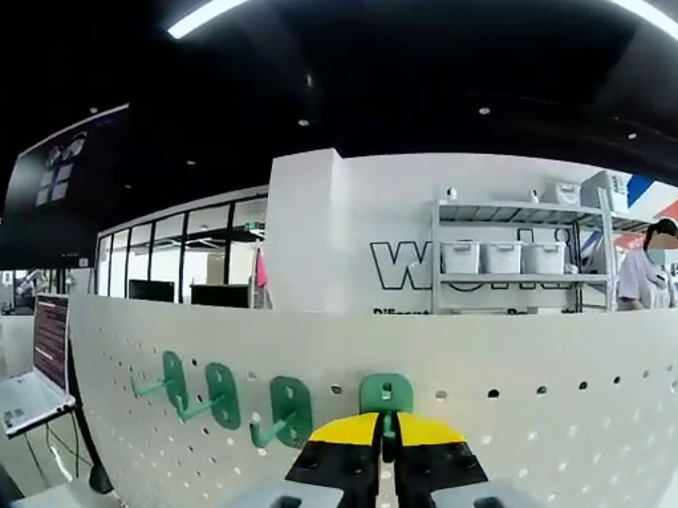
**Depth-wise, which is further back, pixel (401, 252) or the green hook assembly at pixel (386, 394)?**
pixel (401, 252)

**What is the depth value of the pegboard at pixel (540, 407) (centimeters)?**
9.5 centimetres

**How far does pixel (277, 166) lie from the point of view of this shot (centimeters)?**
294.2 centimetres

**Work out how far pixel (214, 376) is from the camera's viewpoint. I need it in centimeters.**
15.2 centimetres

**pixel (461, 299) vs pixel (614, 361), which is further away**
pixel (461, 299)

